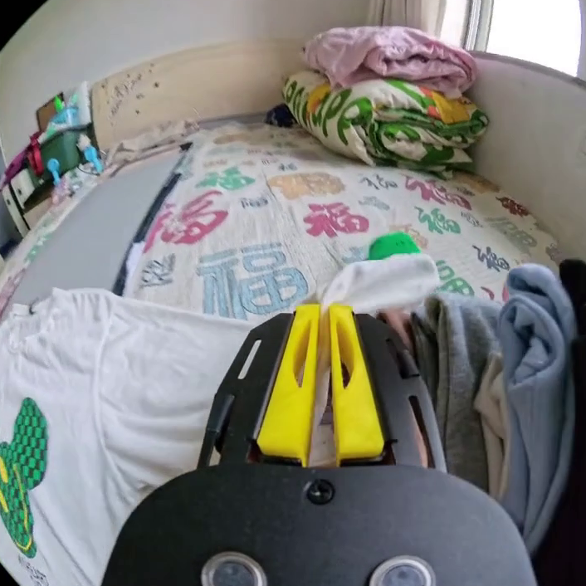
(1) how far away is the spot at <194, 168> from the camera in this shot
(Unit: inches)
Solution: 32.6 in
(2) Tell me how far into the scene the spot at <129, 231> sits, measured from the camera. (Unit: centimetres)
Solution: 46.6 cm
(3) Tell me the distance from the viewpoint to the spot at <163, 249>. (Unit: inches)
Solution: 16.1 in
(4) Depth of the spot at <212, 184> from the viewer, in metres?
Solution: 0.652 m
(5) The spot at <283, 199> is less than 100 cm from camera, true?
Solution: yes
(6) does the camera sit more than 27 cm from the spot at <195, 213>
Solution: yes
